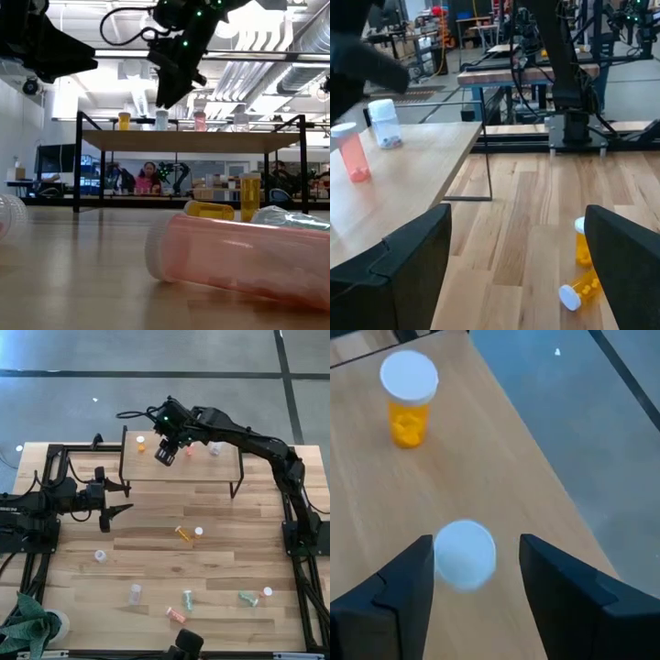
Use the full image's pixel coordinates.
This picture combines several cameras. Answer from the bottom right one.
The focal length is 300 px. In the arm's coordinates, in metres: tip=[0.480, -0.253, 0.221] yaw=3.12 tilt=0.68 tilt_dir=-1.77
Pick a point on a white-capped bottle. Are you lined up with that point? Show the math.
White-capped bottle: at (466, 555)
Going straight down, the gripper lands at: (476, 550)
Error right in the image ≈ -0.004 m
Error up in the image ≈ -0.002 m
Image right, in the arm's axes = (cos(yaw), sin(yaw)) = (cos(3.12), sin(3.12)) = (-1.000, 0.022)
Image up, in the arm's axes = (-sin(yaw), cos(yaw)) = (-0.022, -1.000)
Move = error right × image right + error up × image up = -0.004 × (-1.000, 0.022) + (-0.002) × (-0.022, -1.000) = (0.004, 0.002) m
Goal = tip + move = (0.480, -0.253) + (0.004, 0.002) = (0.484, -0.251) m
Length of the move = √(0.004² + 0.002²) = 0.004 m
Lined up (within 0.02 m)? 0.004 < 0.02, so yes
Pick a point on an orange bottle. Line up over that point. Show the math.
Orange bottle: at (408, 410)
Going straight down, the gripper lands at: (476, 550)
Error right in the image ≈ -0.030 m
Error up in the image ≈ 0.072 m
Image right, in the arm's axes = (cos(yaw), sin(yaw)) = (cos(3.12), sin(3.12)) = (-1.000, 0.022)
Image up, in the arm's axes = (-sin(yaw), cos(yaw)) = (-0.022, -1.000)
Move = error right × image right + error up × image up = -0.030 × (-1.000, 0.022) + 0.072 × (-0.022, -1.000) = (0.028, -0.073) m
Goal = tip + move = (0.480, -0.253) + (0.028, -0.073) = (0.508, -0.326) m
Length of the move = √(0.028² + (-0.073)²) = 0.078 m
Lined up before moving (within 0.02 m)? 0.078 ≥ 0.02, so no
